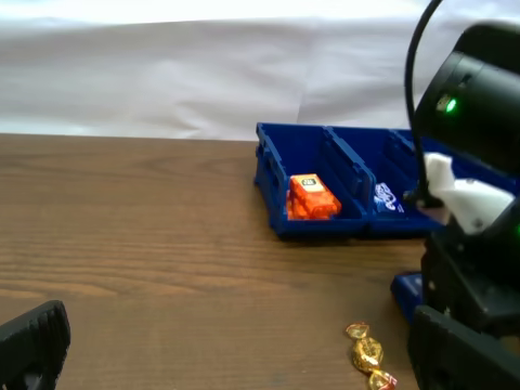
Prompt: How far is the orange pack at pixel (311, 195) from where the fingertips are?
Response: approximately 31.8 centimeters

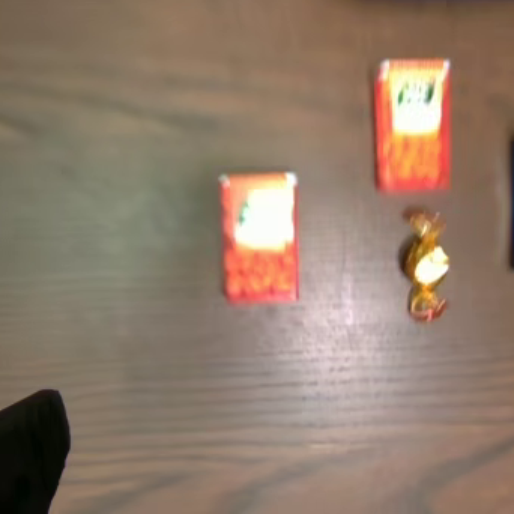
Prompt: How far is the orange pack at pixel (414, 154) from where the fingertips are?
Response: approximately 20.2 centimeters

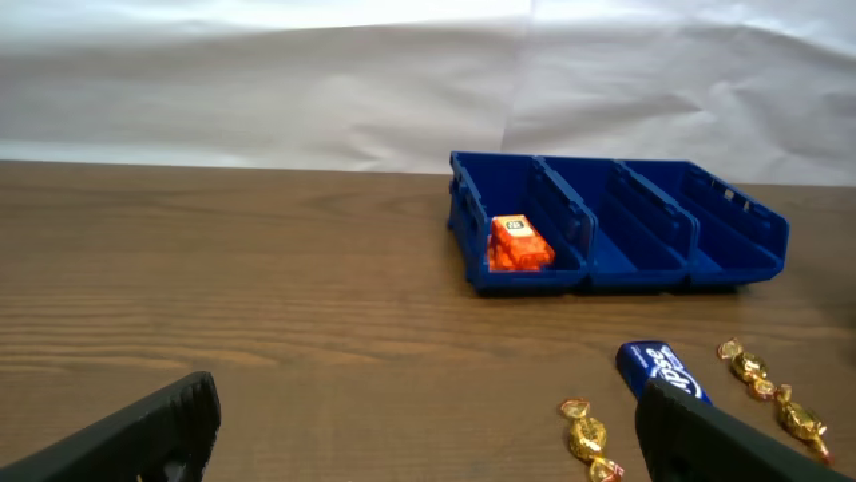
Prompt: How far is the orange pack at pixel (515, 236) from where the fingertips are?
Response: approximately 32.3 centimeters

